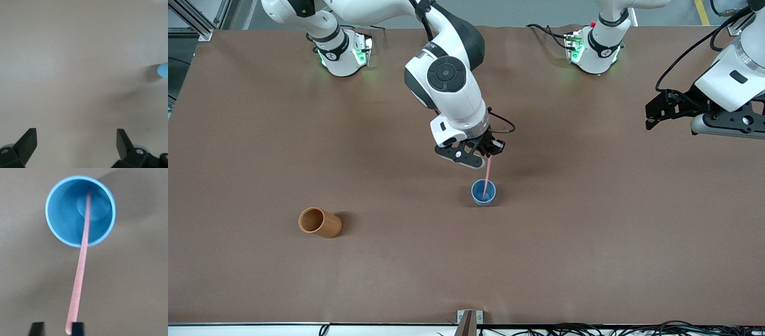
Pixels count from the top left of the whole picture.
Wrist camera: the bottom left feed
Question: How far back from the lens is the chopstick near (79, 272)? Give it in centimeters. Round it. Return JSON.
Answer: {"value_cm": 24}

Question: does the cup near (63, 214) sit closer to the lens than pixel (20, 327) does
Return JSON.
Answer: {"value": true}

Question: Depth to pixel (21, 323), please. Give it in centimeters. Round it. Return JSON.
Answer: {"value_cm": 47}

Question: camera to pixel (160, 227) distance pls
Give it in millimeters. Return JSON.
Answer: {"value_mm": 381}

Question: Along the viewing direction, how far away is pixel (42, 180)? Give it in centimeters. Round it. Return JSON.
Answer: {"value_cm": 40}

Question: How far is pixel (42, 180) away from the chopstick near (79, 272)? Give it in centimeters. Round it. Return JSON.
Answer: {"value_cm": 21}

